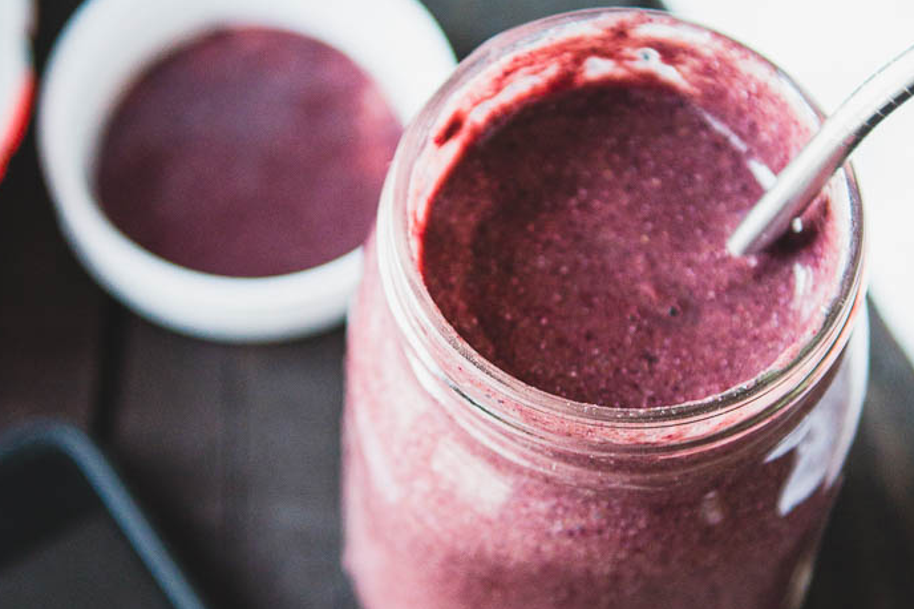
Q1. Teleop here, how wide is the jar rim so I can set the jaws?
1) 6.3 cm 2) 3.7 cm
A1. 1

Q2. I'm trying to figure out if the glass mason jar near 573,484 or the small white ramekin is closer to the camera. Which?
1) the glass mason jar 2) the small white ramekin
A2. 1

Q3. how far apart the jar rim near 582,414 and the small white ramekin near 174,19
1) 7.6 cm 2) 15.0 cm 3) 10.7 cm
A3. 2

